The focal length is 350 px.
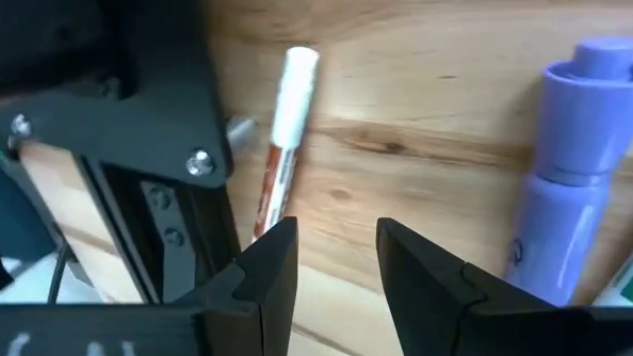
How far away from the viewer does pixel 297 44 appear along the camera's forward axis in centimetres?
10.2

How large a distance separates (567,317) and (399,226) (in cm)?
6.1

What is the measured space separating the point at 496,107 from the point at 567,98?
0.072 feet

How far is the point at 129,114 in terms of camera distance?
0.371 ft

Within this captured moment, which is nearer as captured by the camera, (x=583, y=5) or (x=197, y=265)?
(x=583, y=5)

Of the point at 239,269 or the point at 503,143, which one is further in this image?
the point at 503,143

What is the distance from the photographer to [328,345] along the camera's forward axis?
19.0 centimetres

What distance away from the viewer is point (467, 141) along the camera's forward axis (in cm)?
9.6

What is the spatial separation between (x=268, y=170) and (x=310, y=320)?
100 millimetres

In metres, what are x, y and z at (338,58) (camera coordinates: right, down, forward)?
(0.006, -0.034, 0.099)

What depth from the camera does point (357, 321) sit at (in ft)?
0.541

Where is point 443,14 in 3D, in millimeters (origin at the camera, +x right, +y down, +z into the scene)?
(30, -39, 82)

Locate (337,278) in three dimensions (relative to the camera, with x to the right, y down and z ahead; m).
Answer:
(0.009, 0.045, 0.154)

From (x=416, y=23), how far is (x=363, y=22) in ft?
0.045

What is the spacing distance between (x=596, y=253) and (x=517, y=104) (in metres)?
0.051

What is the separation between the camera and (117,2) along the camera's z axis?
0.091 metres

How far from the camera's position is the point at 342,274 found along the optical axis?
0.150 metres

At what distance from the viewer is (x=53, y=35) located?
0.280 feet

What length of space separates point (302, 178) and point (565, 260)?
8.3 cm

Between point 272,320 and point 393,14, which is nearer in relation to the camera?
point 272,320

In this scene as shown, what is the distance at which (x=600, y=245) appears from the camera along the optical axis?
0.096 m

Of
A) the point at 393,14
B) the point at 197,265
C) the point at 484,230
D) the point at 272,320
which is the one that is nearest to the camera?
the point at 272,320

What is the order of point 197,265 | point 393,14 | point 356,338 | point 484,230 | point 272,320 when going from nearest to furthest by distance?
point 272,320 → point 393,14 → point 484,230 → point 197,265 → point 356,338
